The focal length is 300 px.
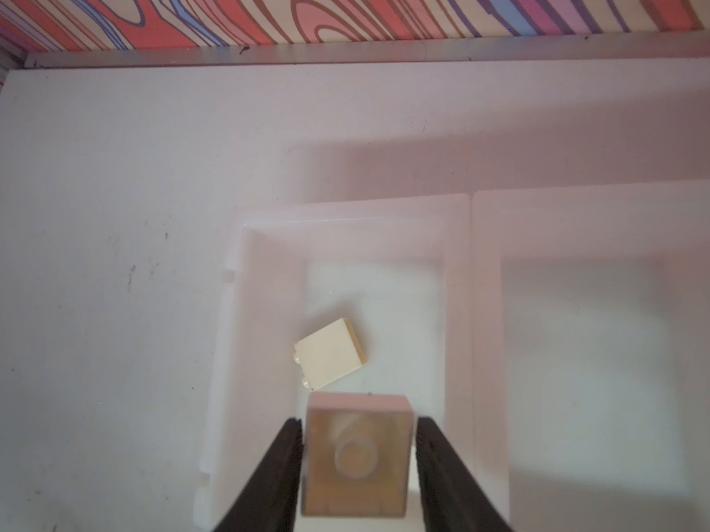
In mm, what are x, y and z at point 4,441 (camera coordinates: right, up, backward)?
(-333, -157, -282)

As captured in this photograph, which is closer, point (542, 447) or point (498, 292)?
point (498, 292)

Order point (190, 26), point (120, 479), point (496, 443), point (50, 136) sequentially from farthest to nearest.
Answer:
point (50, 136), point (190, 26), point (120, 479), point (496, 443)

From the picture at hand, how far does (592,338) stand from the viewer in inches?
6.71

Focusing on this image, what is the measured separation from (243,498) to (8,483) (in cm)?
38.6

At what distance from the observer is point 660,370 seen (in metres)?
0.160

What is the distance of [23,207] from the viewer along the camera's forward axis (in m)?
0.337

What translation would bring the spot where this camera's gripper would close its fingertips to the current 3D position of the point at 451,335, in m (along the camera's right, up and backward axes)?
(0.040, 0.024, -0.025)

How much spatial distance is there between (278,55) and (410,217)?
260 millimetres

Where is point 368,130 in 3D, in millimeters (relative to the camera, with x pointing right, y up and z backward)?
(10, 101, -237)

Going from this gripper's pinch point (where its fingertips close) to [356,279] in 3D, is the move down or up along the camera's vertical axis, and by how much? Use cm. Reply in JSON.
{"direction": "up", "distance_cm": 4.1}

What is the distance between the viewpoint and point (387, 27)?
258 mm

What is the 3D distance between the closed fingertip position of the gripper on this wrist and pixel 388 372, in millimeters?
105

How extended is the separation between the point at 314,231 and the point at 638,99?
222mm

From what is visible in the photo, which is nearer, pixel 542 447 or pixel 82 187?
pixel 542 447

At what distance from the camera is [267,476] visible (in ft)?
0.227

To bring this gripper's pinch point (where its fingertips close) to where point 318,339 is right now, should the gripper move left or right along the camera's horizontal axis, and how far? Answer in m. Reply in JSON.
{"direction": "left", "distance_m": 0.023}

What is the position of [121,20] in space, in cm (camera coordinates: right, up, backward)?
(-25.1, 24.9, -32.0)

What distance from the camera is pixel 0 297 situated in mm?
320

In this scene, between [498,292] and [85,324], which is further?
[85,324]

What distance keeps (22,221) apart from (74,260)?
10.4 cm

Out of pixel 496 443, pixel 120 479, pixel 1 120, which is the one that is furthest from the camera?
pixel 1 120

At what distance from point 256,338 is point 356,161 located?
0.476 feet

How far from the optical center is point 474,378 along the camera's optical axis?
0.114 metres

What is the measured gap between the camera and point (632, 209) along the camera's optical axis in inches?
4.41

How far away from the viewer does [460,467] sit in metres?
0.071

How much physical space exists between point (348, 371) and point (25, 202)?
41.8 cm
